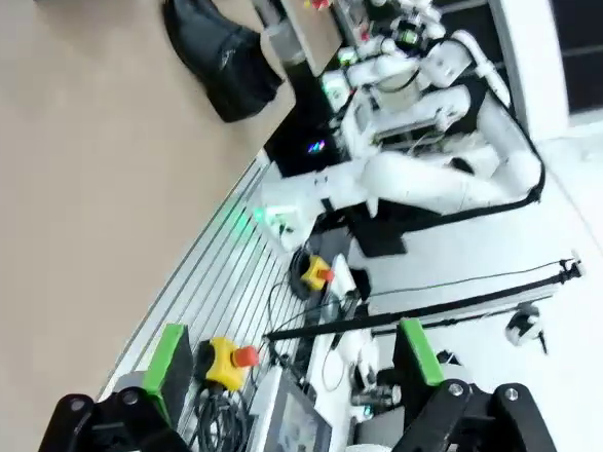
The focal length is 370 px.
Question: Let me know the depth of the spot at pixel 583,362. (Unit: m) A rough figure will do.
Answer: 2.0 meters

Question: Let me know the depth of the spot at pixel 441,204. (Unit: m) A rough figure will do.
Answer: 0.8 meters

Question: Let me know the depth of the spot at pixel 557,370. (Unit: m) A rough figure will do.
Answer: 2.0 meters

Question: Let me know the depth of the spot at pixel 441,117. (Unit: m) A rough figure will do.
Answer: 3.0 meters

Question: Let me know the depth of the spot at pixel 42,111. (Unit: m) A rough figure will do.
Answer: 0.3 meters

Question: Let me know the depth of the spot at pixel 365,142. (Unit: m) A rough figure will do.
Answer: 2.4 meters

